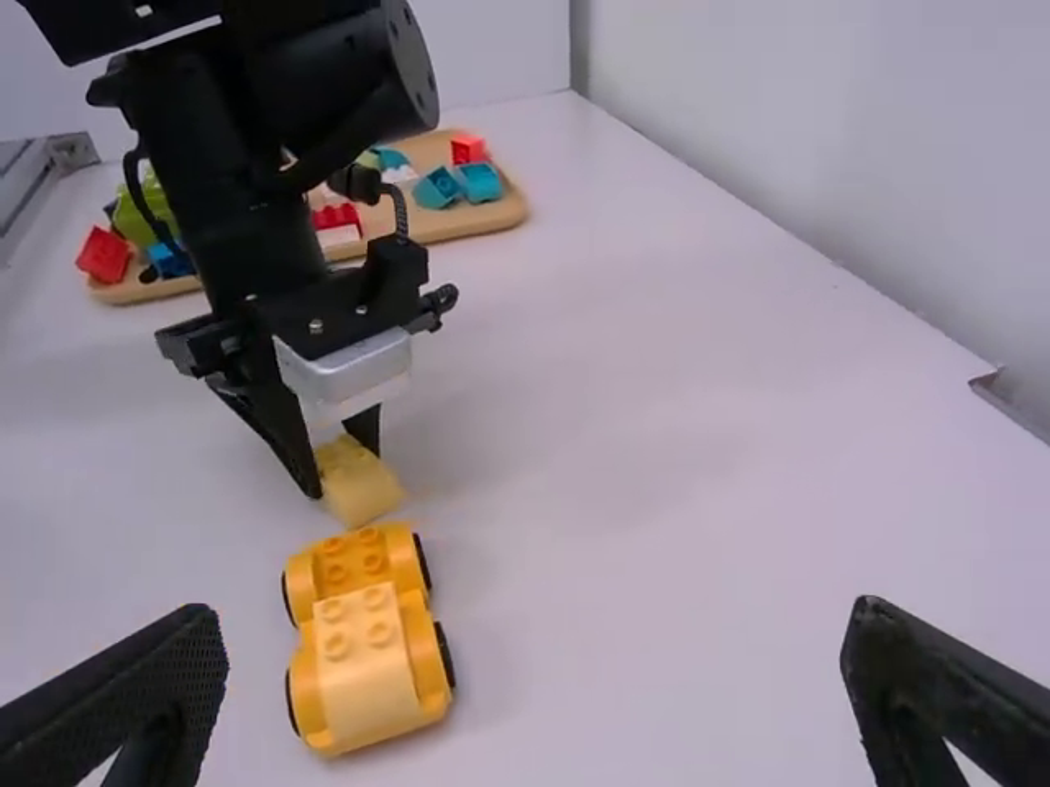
The depth of the car at pixel (365, 655) is 0.231 m.
The scene depth at the held block at pixel (355, 481) is 0.327 m.
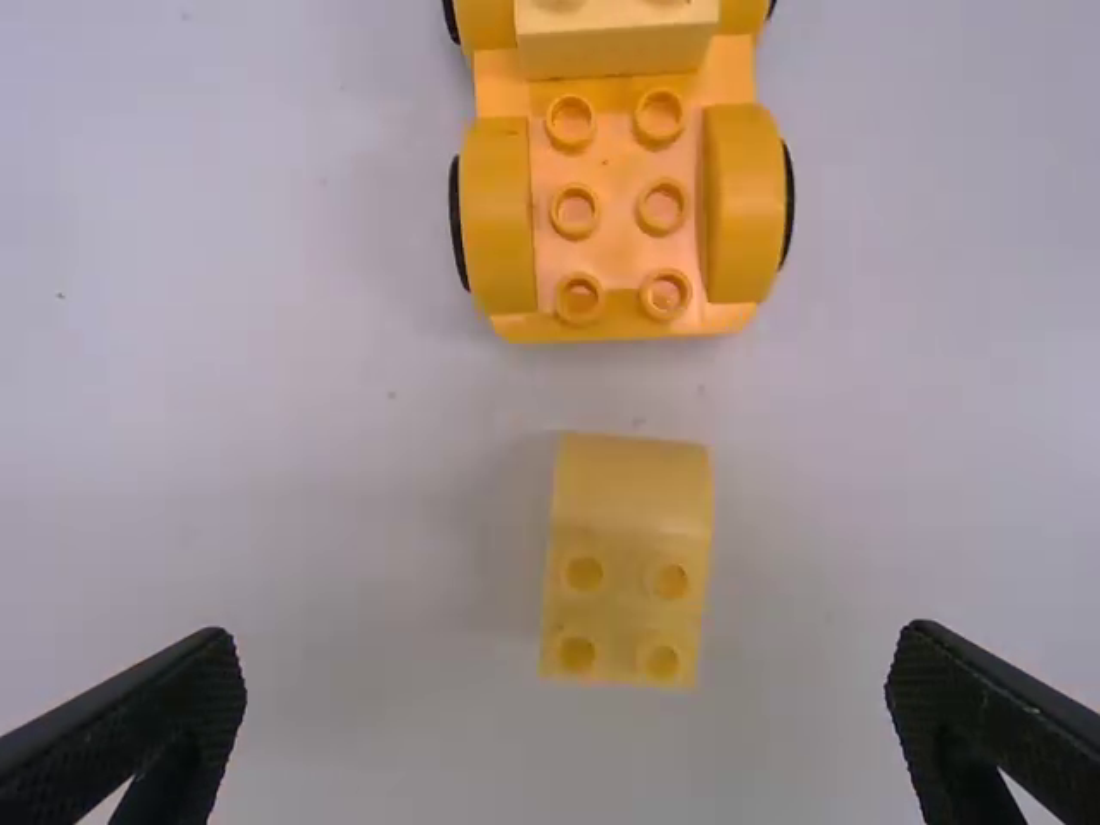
The depth of the curved-top yellow block at pixel (626, 557) is 0.133 m.
The scene depth at the car at pixel (619, 224) is 0.122 m.
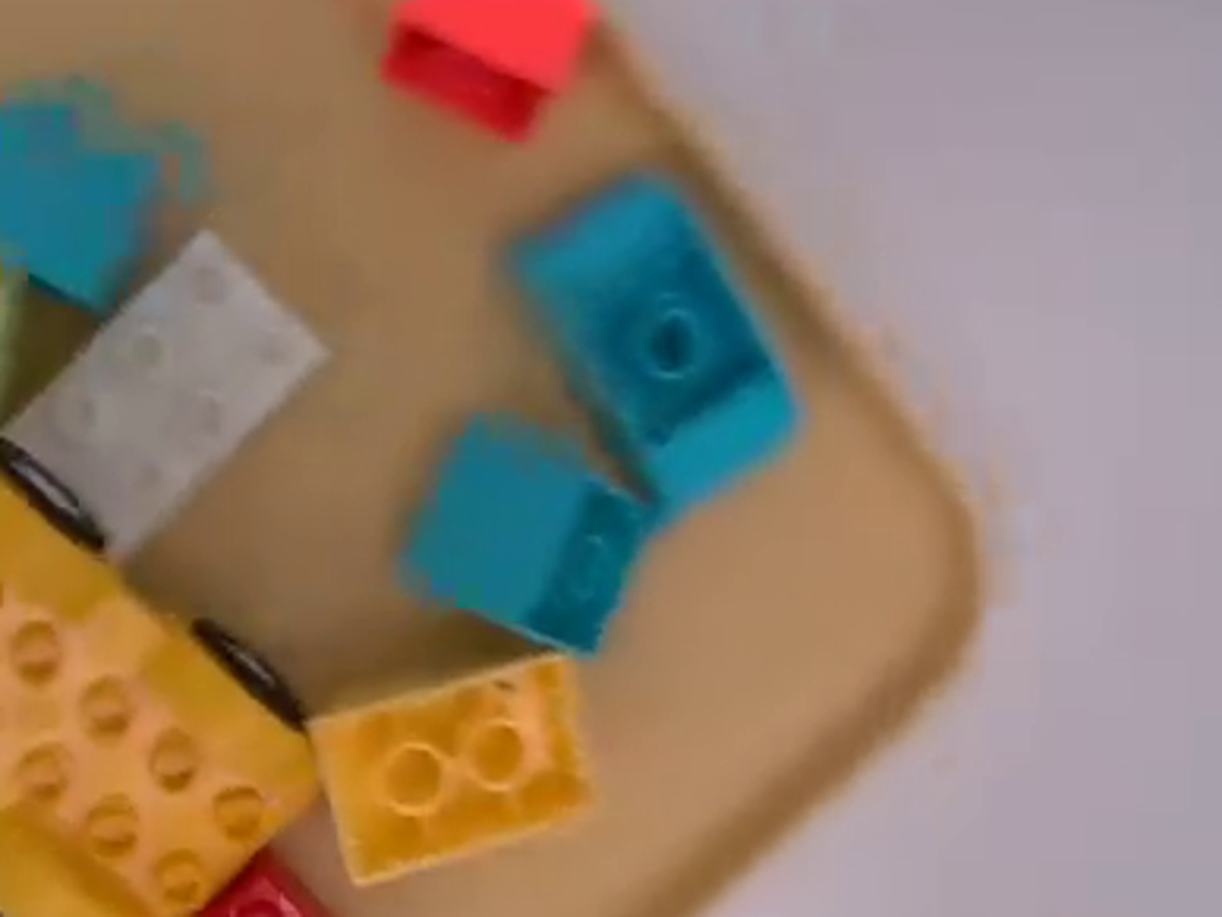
The depth of the small yellow brick at pixel (455, 770) is 0.230 m.
